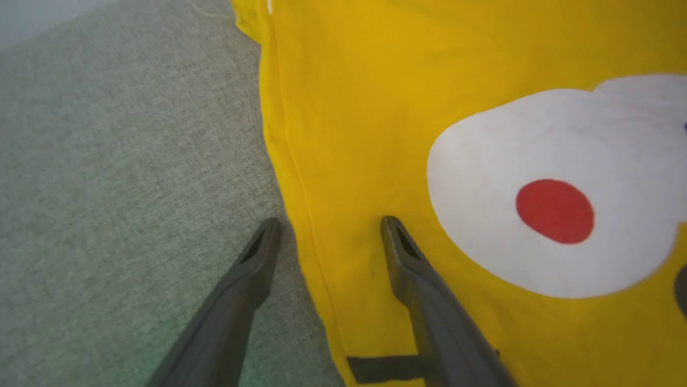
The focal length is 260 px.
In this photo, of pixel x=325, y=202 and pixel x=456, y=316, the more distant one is pixel x=325, y=202.
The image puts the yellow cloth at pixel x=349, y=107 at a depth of 110 mm.
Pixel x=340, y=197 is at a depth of 100 mm.
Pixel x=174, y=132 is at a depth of 115 mm.
